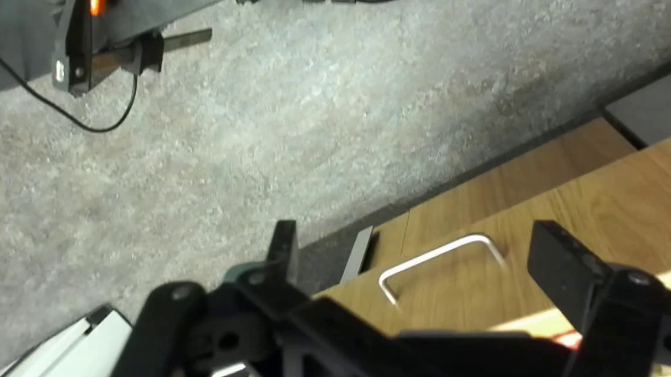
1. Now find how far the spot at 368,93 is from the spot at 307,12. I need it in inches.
About 10.0 inches, straight-line.
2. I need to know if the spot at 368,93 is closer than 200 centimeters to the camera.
yes
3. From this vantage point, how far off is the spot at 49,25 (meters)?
The camera is 0.405 meters from the spot at 49,25.
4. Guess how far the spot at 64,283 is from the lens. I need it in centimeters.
Somewhere near 181.5 centimeters.
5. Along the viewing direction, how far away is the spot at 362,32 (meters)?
Estimated at 1.071 meters.
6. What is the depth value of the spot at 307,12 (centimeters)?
It's about 108.1 centimeters away.
